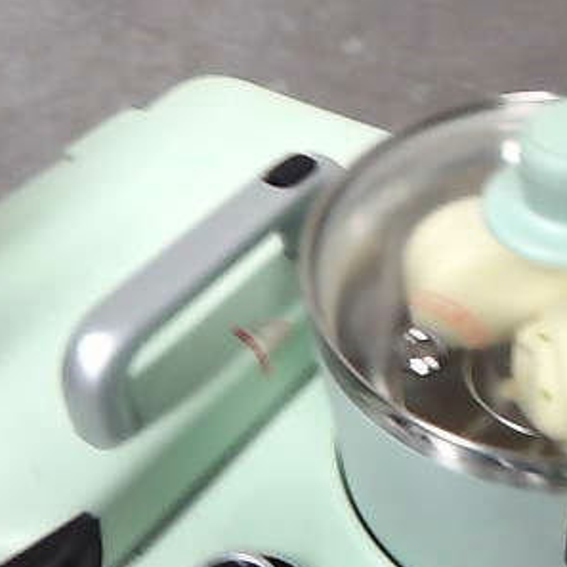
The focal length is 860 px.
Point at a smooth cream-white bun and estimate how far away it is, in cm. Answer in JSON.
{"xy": [470, 289], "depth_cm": 28.7}
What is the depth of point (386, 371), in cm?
28.1
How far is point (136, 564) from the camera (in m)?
0.299
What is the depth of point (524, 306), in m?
0.287
